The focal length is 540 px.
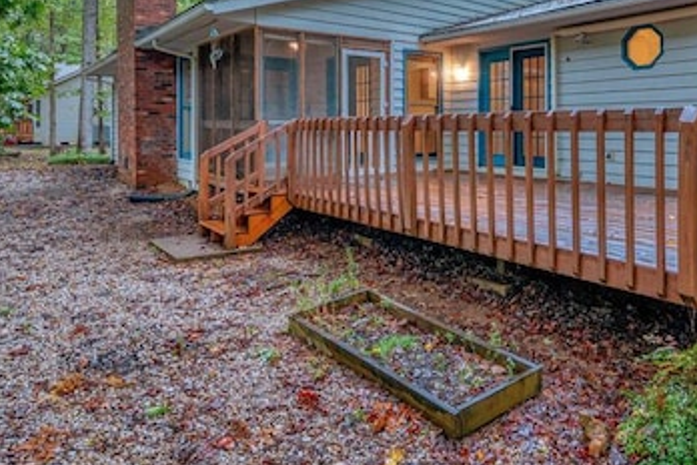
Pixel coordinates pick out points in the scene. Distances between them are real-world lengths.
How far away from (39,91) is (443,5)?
6.02 m

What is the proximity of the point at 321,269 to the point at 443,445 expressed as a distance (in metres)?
2.99

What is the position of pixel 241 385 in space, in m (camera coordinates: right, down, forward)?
(-0.56, 0.84, 3.38)

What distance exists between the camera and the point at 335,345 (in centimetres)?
353

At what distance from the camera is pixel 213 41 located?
9086mm

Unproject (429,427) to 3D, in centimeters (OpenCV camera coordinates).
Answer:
(43, 96, 280)

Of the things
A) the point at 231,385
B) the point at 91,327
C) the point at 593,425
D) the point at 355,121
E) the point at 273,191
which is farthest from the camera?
the point at 273,191

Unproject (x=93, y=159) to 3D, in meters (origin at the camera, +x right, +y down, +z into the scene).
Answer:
(-6.69, -2.13, 16.26)

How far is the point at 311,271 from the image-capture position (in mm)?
5463

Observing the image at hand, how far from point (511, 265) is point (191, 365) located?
106 inches

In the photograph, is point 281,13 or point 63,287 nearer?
point 63,287

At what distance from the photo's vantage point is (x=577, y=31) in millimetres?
6572

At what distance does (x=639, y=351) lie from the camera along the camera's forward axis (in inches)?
132

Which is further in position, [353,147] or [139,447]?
[353,147]

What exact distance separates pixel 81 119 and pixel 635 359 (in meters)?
16.6

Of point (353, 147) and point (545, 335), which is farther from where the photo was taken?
point (353, 147)

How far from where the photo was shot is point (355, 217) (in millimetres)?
5481

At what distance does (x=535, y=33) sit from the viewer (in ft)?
23.6

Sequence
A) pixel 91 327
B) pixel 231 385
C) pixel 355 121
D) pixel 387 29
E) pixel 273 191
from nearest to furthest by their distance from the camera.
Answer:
pixel 231 385 → pixel 91 327 → pixel 355 121 → pixel 273 191 → pixel 387 29

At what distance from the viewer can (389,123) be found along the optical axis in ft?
15.6

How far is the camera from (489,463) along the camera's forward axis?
254 centimetres

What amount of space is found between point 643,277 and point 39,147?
86.4 ft

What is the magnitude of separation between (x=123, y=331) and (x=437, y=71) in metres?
6.70
